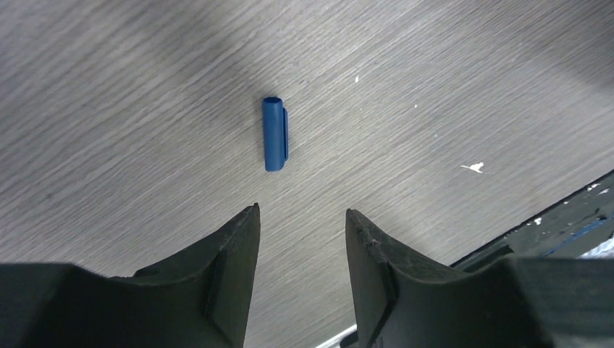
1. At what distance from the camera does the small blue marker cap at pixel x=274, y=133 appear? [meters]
Close to 0.176 meters.
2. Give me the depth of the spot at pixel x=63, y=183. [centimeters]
17.1 centimeters from the camera.
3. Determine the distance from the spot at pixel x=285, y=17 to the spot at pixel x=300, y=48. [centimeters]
Roughly 1.6 centimeters.
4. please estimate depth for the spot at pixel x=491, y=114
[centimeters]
It's about 21.5 centimeters away.
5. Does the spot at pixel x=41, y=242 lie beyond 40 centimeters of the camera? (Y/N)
N
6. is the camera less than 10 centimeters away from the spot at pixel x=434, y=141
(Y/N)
N
